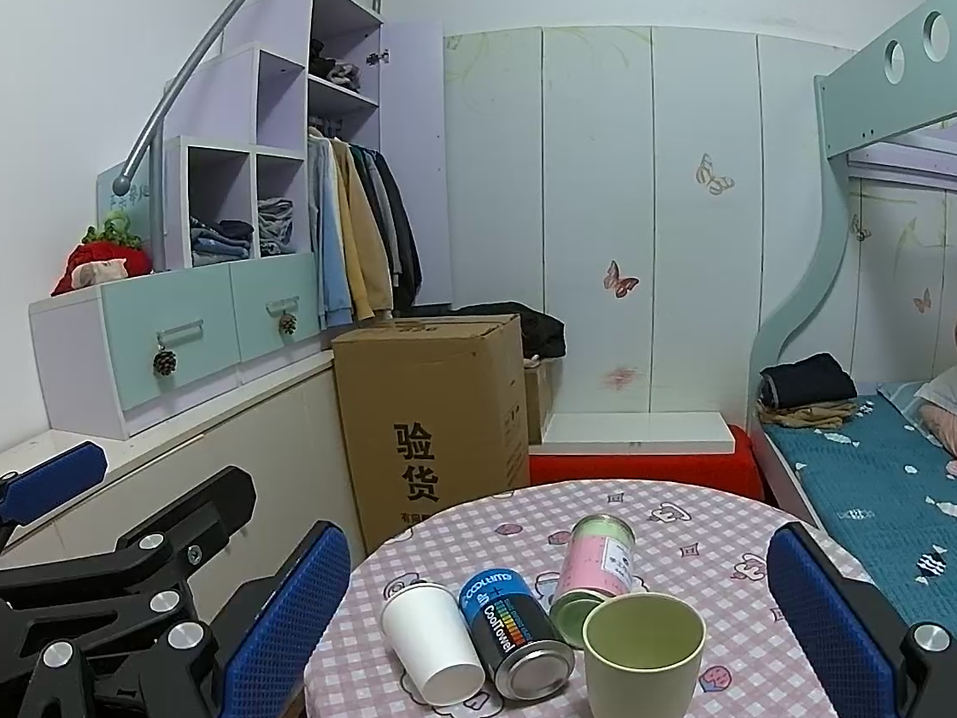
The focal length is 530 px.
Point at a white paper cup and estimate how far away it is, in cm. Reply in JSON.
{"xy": [425, 628], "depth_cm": 37.3}
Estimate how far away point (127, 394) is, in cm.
74.6
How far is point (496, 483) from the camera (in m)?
1.323
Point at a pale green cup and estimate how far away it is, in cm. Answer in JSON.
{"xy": [642, 639], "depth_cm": 33.9}
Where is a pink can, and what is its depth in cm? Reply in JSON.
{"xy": [595, 573], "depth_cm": 42.9}
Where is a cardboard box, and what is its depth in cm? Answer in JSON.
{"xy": [538, 373], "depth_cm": 167.2}
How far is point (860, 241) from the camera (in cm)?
167.2
